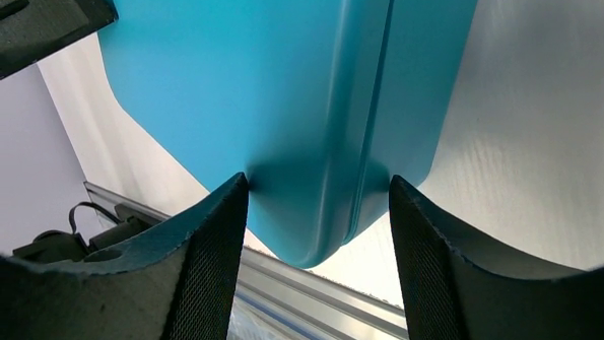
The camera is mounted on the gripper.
With respect to the gripper tips, the lateral displacement of the teal box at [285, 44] is 0.8 cm left.
To be level with the teal box, the gripper must still advance 0.6 cm.
